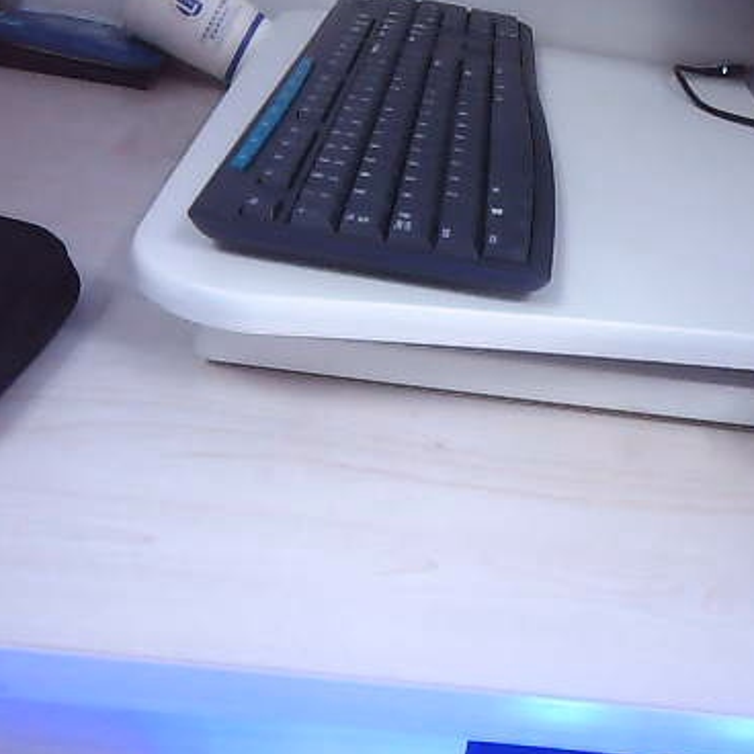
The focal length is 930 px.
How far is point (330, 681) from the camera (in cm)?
29.1
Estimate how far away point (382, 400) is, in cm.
41.5
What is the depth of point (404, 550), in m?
0.342
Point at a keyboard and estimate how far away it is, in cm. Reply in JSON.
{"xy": [394, 158], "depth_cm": 46.1}
